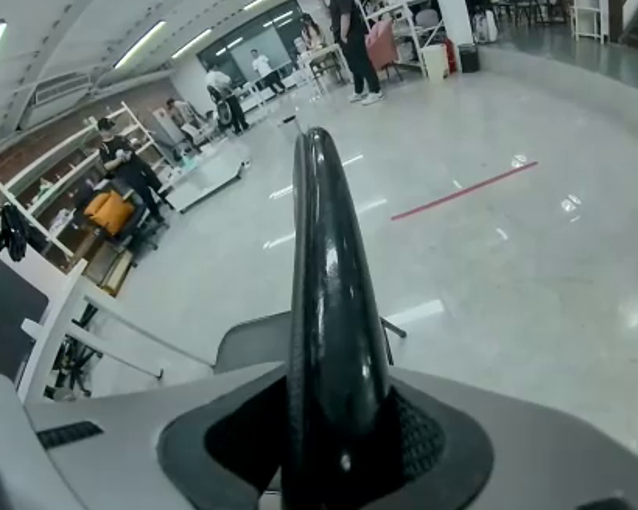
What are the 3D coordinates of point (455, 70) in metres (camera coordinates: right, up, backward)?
(1.726, 2.362, -2.245)

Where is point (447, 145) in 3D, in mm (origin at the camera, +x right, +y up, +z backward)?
(867, 744, -1373)

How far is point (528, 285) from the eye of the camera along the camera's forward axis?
0.677 m

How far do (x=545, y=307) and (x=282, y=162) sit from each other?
240.3 cm

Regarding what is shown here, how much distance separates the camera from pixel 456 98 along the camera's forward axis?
69.27 inches

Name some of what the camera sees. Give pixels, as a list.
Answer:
- thin backrest (321, 258)

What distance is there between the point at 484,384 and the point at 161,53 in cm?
702.2

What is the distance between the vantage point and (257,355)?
51.7 centimetres

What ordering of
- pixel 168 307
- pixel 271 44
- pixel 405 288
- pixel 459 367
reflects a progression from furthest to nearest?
pixel 271 44 > pixel 168 307 > pixel 405 288 > pixel 459 367

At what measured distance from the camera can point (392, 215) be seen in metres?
1.191

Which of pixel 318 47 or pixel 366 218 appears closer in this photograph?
pixel 366 218

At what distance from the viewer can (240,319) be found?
3.953 ft

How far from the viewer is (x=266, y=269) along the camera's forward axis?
4.465 ft

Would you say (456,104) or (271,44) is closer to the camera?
(456,104)

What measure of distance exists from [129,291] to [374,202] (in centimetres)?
262.9

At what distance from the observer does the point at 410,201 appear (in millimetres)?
1202

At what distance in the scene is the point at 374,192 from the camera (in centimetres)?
138.4

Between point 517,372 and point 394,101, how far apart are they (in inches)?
105.92
